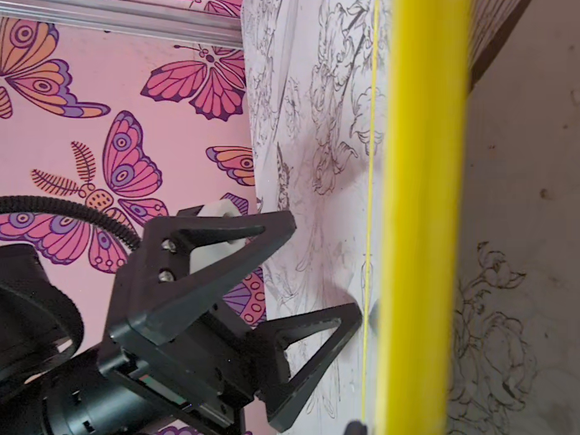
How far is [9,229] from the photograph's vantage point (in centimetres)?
60.0

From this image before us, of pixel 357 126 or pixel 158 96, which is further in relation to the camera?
pixel 158 96

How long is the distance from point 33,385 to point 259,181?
0.344 metres

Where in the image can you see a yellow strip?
(427,164)

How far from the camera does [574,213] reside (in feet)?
0.368

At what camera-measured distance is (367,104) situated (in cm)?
24.9

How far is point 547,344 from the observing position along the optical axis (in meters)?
0.124

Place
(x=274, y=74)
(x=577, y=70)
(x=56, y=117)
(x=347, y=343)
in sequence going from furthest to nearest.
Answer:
1. (x=56, y=117)
2. (x=274, y=74)
3. (x=347, y=343)
4. (x=577, y=70)

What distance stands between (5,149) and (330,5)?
0.499 meters

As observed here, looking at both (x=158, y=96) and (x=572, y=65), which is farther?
(x=158, y=96)

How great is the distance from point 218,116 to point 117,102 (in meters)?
0.137

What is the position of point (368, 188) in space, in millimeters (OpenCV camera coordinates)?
(49, -16, 251)

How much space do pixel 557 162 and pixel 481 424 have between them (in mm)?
103

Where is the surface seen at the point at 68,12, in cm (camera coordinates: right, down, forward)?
(-29.9, -26.9, 65.9)

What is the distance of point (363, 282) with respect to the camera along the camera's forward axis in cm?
26.4

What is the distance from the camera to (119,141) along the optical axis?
2.142 ft

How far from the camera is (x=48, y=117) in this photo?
2.100ft

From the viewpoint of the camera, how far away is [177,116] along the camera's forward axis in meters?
0.679
